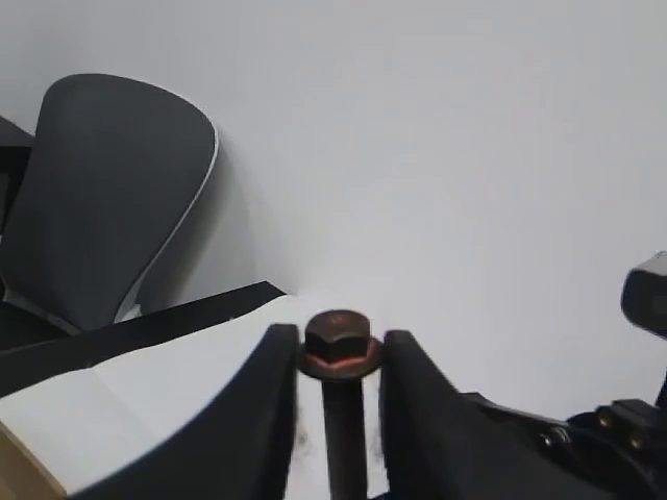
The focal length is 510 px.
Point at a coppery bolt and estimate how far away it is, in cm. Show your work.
Location: (337, 333)
Endpoints: (305, 336), (370, 336)
Apparent size = 370 - 305 = 65 px
Actual size ~ 1.4 cm
Distance from the camera = focal length * actual size / apparent size = 510 * 1.4 / 65 = 11.0 cm
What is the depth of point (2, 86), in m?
1.374
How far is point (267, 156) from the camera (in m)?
0.906
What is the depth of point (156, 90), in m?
1.026
